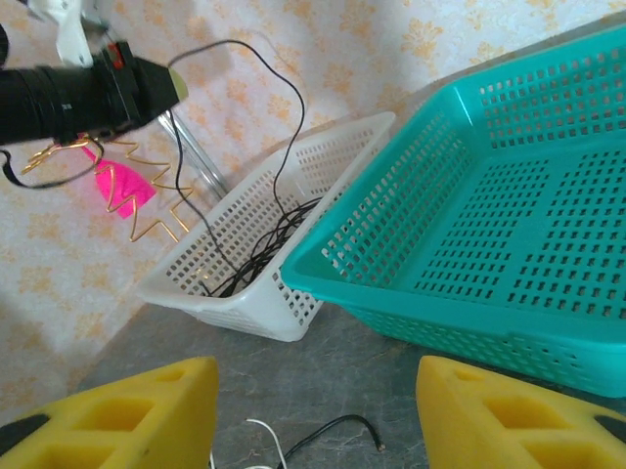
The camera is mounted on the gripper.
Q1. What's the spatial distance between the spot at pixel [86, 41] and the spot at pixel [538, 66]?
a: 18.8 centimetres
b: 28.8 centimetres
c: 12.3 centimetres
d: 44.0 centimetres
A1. d: 44.0 centimetres

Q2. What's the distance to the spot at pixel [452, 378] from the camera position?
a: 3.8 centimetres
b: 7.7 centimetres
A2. b: 7.7 centimetres

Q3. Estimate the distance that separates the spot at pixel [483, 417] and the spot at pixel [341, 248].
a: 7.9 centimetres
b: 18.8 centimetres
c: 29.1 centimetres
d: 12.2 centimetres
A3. c: 29.1 centimetres

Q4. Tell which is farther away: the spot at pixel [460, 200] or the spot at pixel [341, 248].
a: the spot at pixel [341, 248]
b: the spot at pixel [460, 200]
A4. b: the spot at pixel [460, 200]

